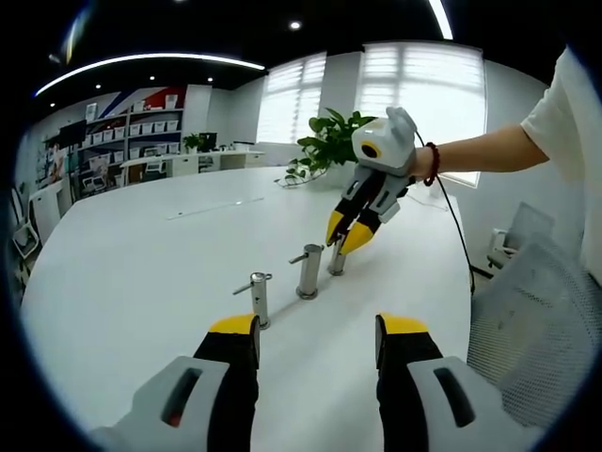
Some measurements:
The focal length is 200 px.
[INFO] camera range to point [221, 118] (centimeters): 442.2
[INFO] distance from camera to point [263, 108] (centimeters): 367.8
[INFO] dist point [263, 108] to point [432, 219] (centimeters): 430.0
